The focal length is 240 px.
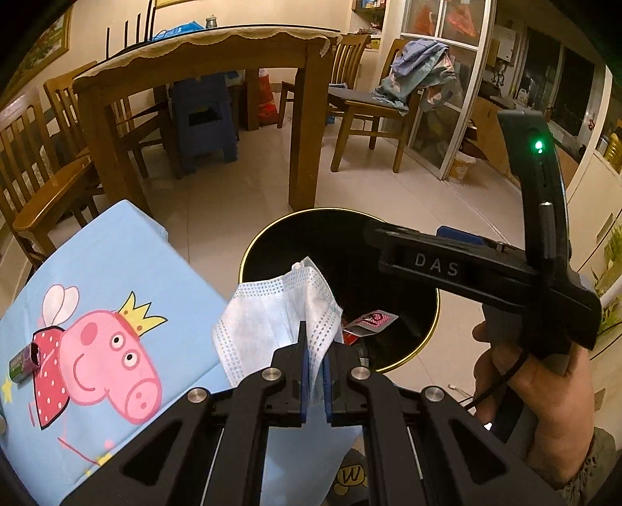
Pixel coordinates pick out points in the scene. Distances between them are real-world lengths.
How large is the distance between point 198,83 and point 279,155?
2.346ft

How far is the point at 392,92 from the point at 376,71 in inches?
30.27

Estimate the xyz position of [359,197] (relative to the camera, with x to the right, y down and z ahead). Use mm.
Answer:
(237, -368, 1166)

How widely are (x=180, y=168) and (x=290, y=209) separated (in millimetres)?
751

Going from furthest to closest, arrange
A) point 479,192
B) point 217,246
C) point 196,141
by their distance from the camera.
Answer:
point 479,192, point 196,141, point 217,246

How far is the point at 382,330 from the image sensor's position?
13.76 inches

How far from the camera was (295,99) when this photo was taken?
69.5 cm

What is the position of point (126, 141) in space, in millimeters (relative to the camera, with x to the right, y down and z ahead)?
(-756, -518, 638)

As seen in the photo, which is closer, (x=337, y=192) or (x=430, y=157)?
(x=337, y=192)

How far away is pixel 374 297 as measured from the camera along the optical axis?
395mm

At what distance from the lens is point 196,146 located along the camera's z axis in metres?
1.11

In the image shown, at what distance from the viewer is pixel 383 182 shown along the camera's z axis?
129.6 cm

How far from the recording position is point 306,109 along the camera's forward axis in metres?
0.67

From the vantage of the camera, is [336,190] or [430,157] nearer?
[336,190]

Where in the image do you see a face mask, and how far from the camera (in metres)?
(272, 315), 0.132 metres

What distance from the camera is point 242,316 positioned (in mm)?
127

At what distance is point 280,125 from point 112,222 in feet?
6.23

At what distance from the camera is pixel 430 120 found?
1.36m
